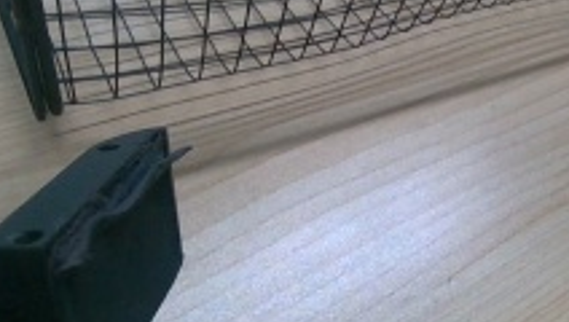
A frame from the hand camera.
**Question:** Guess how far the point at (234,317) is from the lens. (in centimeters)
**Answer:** ~16.5 centimeters.

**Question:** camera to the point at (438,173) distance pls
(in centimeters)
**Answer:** ~20.6 centimeters.

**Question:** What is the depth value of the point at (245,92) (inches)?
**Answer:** ~8.4 inches.

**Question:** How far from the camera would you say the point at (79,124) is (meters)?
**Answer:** ~0.194 meters.

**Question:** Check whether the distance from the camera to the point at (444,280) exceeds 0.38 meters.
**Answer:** Nope.

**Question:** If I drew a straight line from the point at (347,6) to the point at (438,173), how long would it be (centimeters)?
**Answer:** ~8.0 centimeters.

